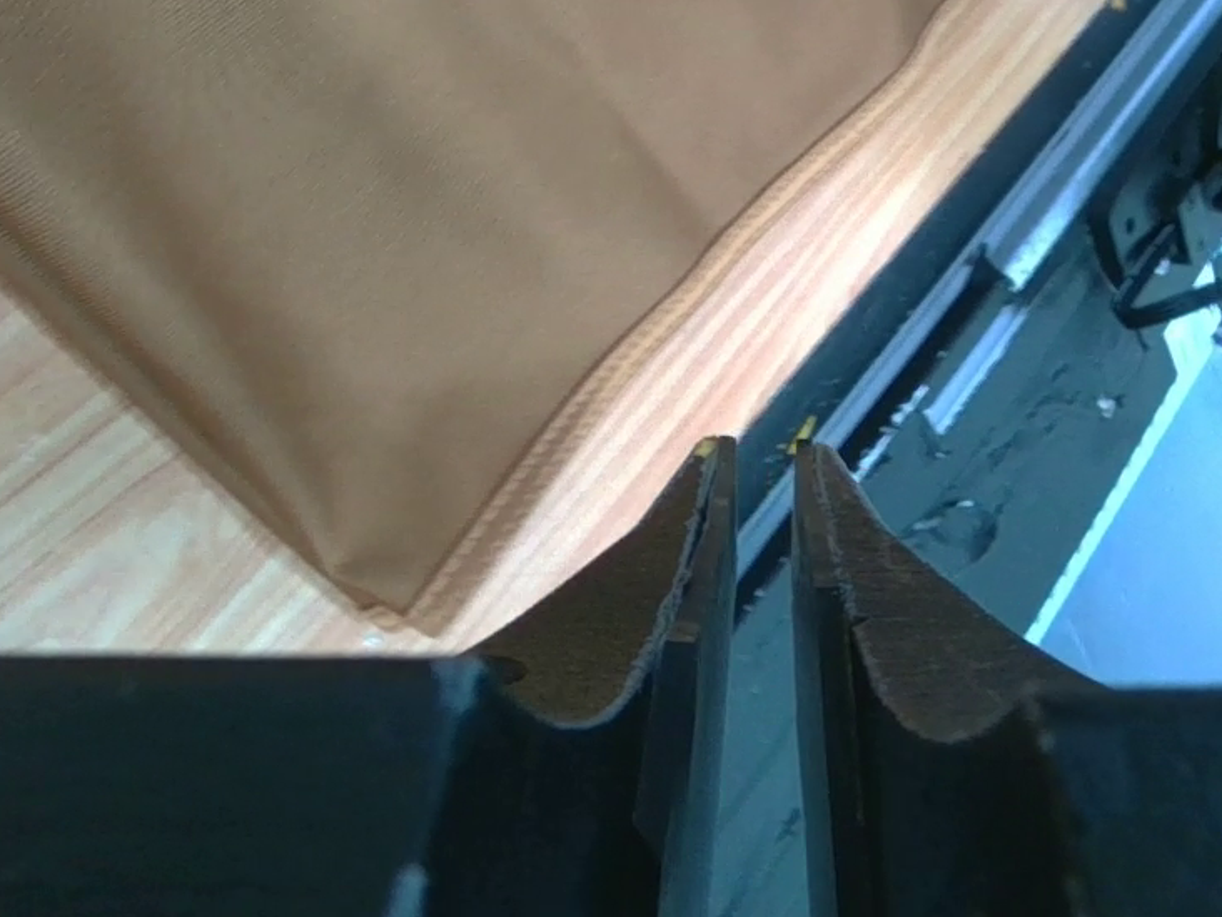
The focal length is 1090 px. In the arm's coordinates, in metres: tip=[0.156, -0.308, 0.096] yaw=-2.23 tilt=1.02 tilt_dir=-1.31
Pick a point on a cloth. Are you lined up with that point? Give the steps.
Cloth: at (333, 29)
Spot straight below the gripper: (452, 387)
Error right in the picture ≈ -0.023 m
Error up in the picture ≈ 0.066 m
Picture right, in the arm's axes = (cos(yaw), sin(yaw)) = (cos(-2.23), sin(-2.23)) = (-0.612, -0.790)
Picture up, in the arm's axes = (-sin(yaw), cos(yaw)) = (0.790, -0.612)
Move = error right × picture right + error up × picture up = -0.023 × (-0.612, -0.790) + 0.066 × (0.790, -0.612) = (0.066, -0.022) m
Goal = tip + move = (0.156, -0.308) + (0.066, -0.022) = (0.222, -0.330) m
Length of the move = √(0.066² + (-0.022)²) = 0.070 m
Lined up (within 0.02 m)? 0.070 ≥ 0.02, so no
